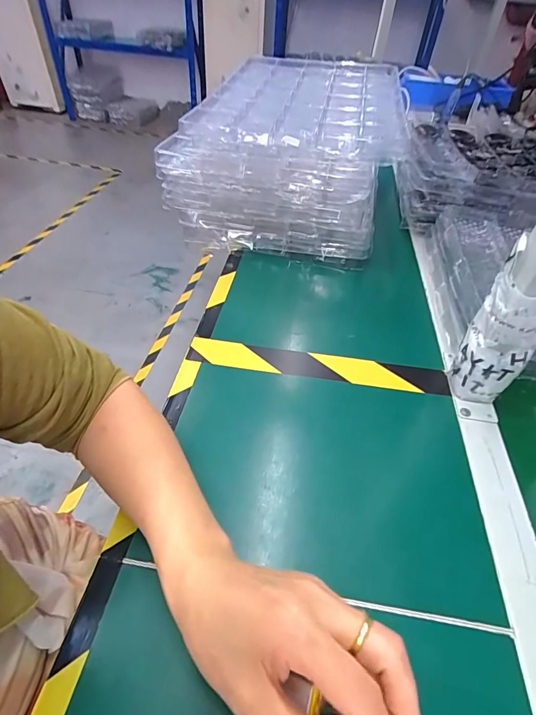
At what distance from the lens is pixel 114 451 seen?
0.937 ft

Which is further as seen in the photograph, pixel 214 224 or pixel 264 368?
pixel 214 224

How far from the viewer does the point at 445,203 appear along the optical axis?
62.3cm

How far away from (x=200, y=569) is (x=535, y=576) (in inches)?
10.23

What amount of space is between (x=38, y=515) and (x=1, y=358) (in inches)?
12.63

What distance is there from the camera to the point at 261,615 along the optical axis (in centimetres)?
17.8

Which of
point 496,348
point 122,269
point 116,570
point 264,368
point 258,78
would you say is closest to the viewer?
point 116,570

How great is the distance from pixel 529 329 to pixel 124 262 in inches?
82.02

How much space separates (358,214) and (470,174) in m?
0.255

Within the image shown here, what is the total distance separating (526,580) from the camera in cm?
28.7

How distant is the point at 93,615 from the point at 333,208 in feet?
1.684

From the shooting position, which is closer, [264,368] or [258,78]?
[264,368]

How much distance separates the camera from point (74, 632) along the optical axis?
0.835 ft

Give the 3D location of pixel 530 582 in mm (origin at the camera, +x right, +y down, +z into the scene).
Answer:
(199, 171, 287)

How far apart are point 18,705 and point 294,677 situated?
0.931 feet

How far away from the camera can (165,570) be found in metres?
0.227

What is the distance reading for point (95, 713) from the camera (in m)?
0.230

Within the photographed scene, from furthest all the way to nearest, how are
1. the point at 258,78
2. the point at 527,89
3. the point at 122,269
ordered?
1. the point at 122,269
2. the point at 527,89
3. the point at 258,78

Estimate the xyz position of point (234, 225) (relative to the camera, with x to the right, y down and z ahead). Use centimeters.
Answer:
(-5.2, -20.3, 58.3)

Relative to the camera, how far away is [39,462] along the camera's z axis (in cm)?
112.4

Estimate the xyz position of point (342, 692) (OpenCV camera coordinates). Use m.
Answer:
(0.031, 0.139, 0.157)

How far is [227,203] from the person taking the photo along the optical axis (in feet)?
1.809
